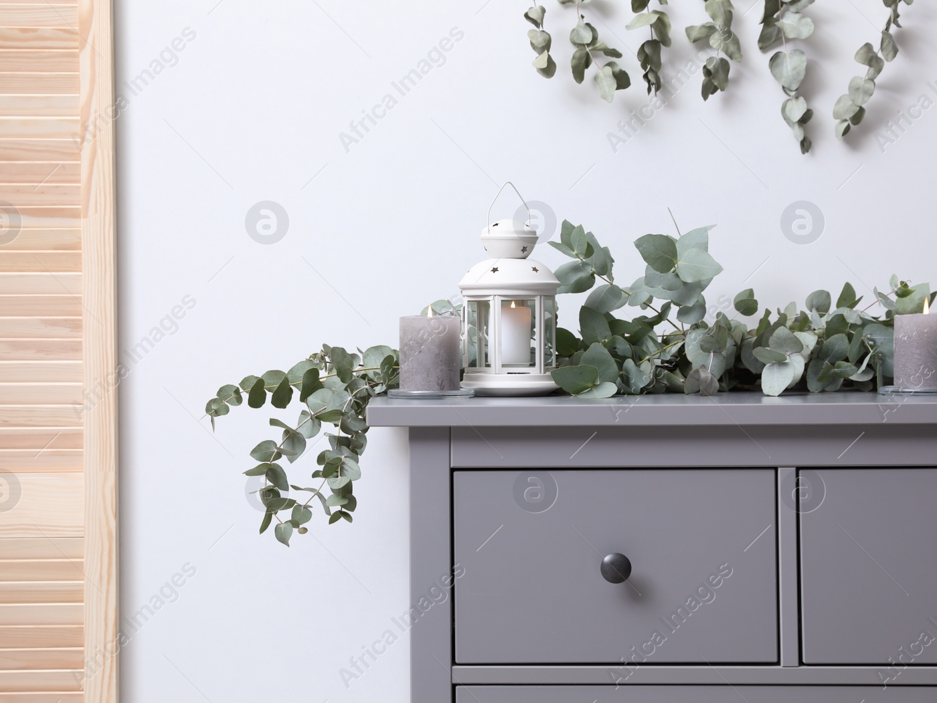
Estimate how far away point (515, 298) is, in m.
3.308
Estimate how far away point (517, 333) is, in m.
3.315
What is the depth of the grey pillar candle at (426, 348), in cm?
319.5
